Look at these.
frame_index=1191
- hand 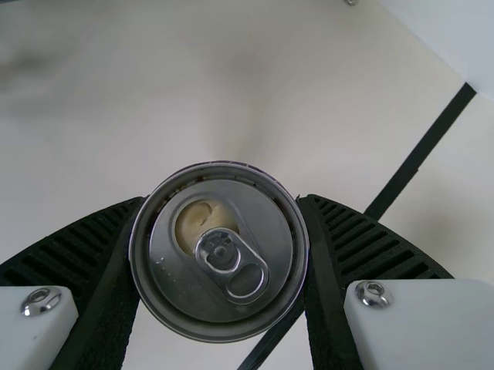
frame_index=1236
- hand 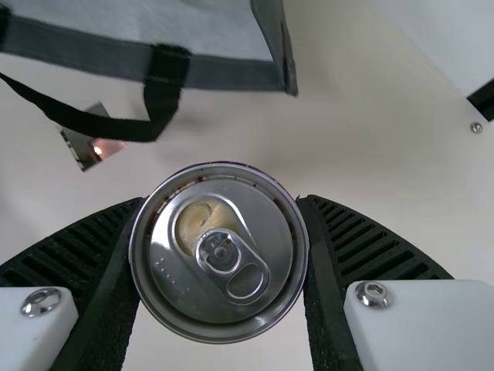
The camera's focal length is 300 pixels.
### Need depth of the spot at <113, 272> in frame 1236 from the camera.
~8.0cm

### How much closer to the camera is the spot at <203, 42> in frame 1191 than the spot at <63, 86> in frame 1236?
5.7cm

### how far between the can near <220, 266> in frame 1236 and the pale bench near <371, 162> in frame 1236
~31.0cm

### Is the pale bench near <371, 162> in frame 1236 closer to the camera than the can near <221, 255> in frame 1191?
nope

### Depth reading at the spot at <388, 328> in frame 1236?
~5.8cm

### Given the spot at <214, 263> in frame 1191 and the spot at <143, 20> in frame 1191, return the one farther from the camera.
the spot at <143, 20> in frame 1191

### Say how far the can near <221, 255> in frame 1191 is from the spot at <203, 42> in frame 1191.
~28.6cm

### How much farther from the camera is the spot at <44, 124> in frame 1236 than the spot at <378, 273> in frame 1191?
28.7cm

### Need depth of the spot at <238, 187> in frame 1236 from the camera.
~9.5cm

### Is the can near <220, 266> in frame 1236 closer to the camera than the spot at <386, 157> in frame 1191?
yep

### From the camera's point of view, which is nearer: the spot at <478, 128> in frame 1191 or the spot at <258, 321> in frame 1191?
the spot at <258, 321> in frame 1191

